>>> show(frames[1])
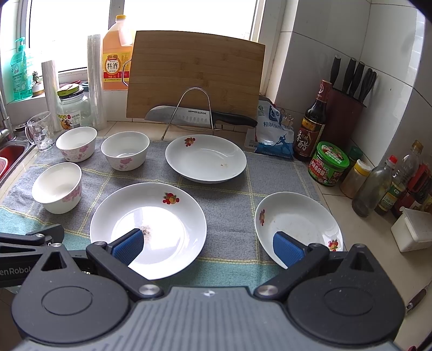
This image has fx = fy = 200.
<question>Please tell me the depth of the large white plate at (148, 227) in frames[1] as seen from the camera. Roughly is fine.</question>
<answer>31cm</answer>
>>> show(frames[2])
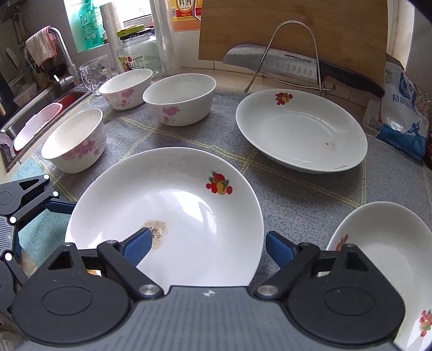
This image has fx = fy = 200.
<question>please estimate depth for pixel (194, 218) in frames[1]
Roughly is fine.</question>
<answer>32cm</answer>
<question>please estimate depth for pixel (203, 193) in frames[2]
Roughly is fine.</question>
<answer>20cm</answer>
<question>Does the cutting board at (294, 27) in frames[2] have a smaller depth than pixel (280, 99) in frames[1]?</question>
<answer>yes</answer>
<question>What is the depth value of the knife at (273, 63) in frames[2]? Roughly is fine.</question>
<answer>29cm</answer>
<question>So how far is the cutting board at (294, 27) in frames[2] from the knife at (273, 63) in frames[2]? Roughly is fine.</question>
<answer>8cm</answer>
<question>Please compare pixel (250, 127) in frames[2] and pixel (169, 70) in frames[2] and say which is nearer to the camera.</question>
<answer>pixel (250, 127) in frames[2]</answer>
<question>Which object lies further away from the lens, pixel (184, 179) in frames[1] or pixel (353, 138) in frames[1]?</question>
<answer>pixel (353, 138) in frames[1]</answer>
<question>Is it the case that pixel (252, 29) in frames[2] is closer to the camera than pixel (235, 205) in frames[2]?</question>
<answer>no</answer>
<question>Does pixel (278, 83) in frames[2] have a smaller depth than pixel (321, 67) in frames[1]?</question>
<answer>yes</answer>
